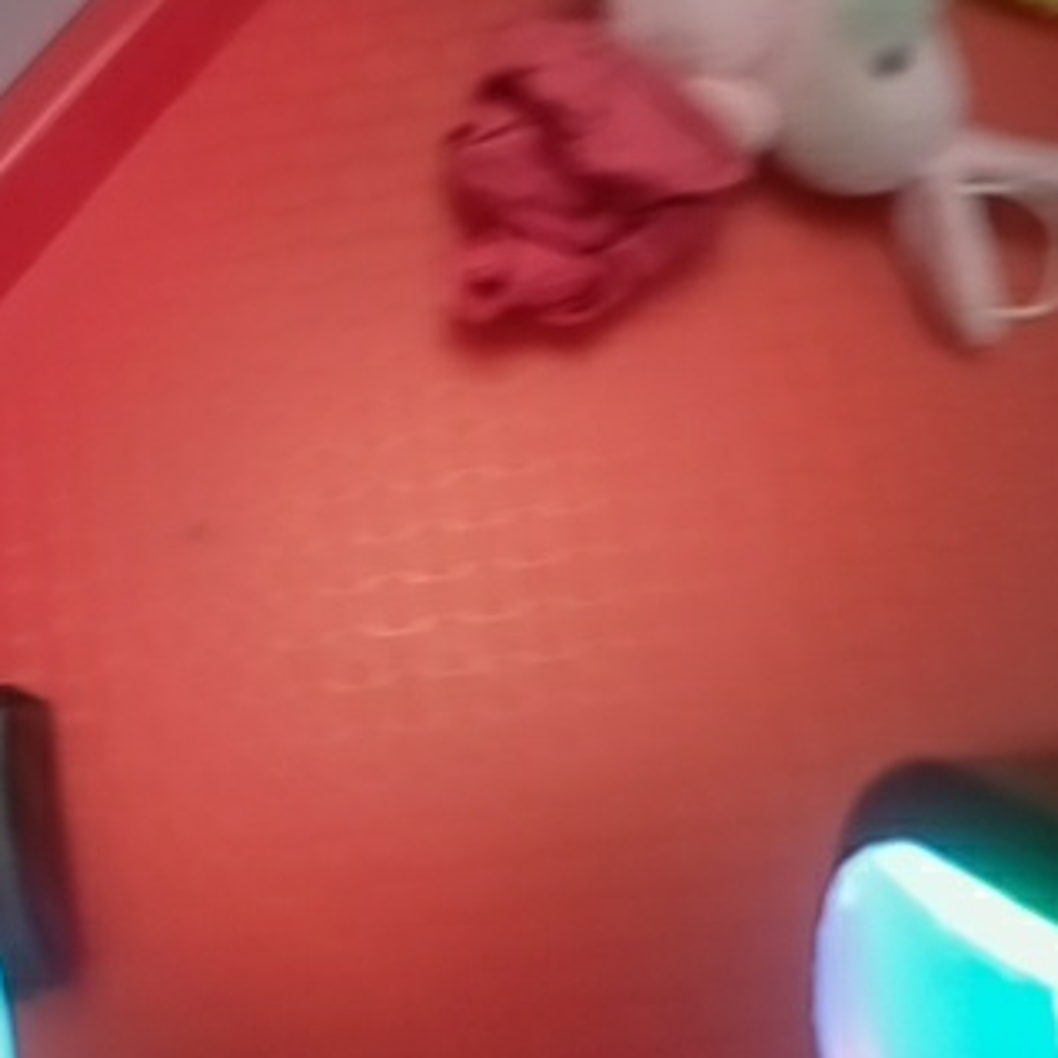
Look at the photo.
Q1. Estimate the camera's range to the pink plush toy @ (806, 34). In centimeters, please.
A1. 17.5 centimeters

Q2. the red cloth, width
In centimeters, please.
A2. 4.6 centimeters

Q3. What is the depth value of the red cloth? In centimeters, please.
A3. 16.3 centimeters

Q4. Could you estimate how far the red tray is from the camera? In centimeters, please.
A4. 18.4 centimeters

